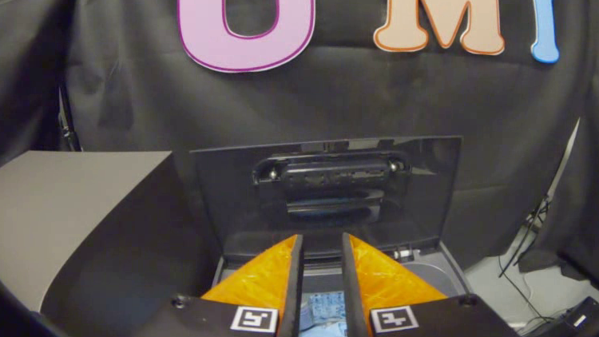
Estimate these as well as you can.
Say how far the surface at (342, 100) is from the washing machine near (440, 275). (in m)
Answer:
0.390 metres
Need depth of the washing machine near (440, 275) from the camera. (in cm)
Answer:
32.7 centimetres
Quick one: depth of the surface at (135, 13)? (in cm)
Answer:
37.3 centimetres
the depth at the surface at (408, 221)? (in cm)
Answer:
36.9 centimetres
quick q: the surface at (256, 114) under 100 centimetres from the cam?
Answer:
yep
